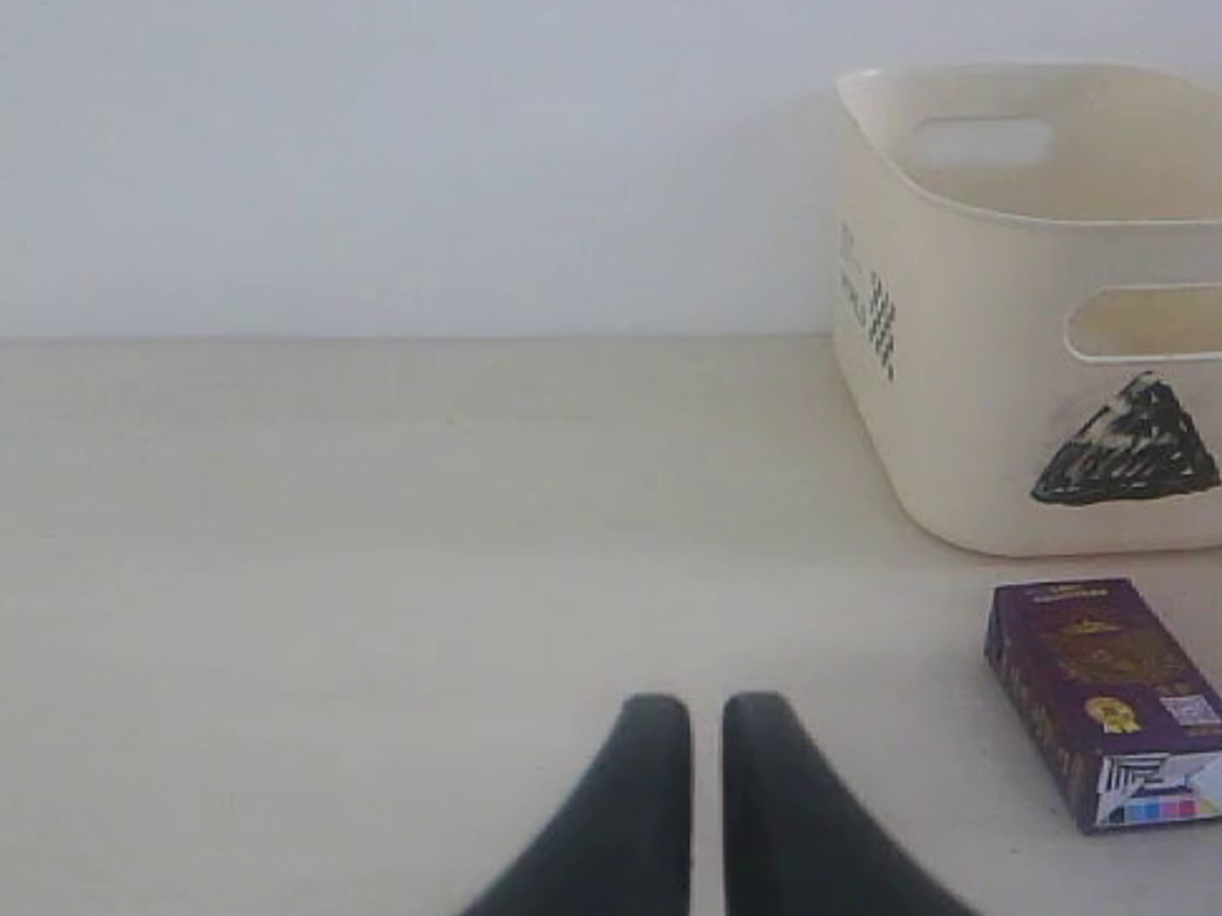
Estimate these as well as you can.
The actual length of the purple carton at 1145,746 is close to 9.1 centimeters.
